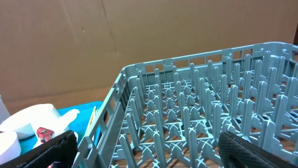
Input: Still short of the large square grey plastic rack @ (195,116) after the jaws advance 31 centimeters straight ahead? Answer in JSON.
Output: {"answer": false}
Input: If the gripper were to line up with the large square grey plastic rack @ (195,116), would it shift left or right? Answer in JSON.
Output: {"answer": "right"}
